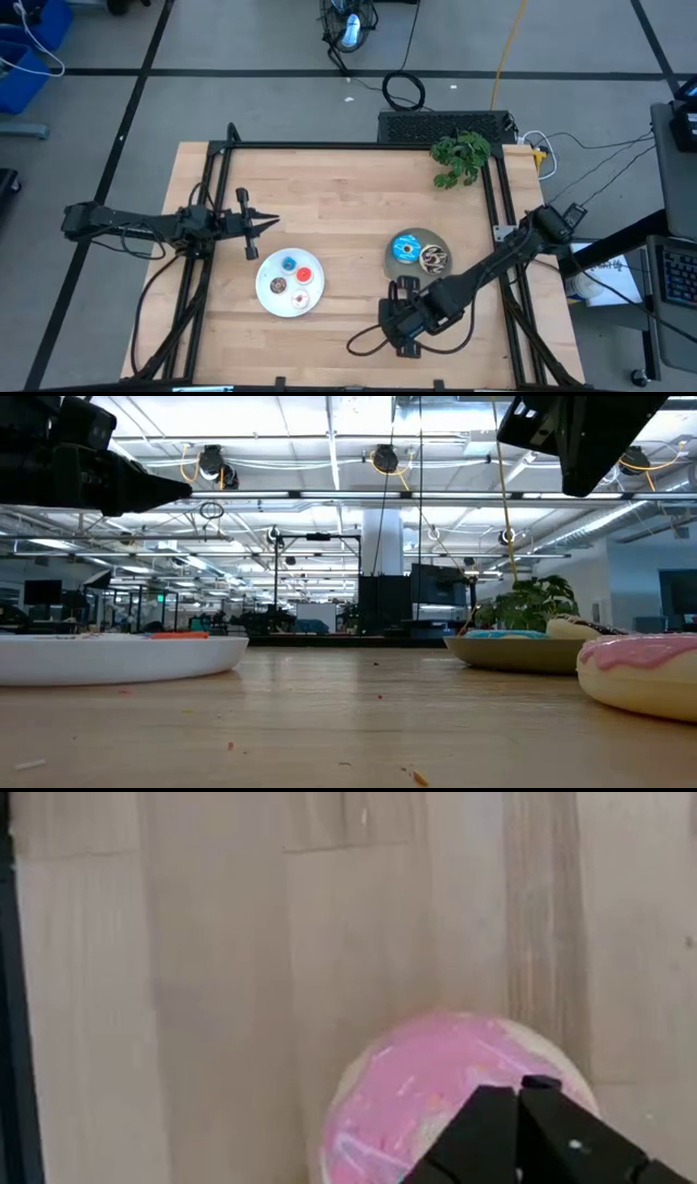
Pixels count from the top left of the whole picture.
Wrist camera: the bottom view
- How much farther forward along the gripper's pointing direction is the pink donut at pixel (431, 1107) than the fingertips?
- About 7.8 cm.
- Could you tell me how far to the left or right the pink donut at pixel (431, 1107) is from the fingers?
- Maybe 1.6 cm to the left.
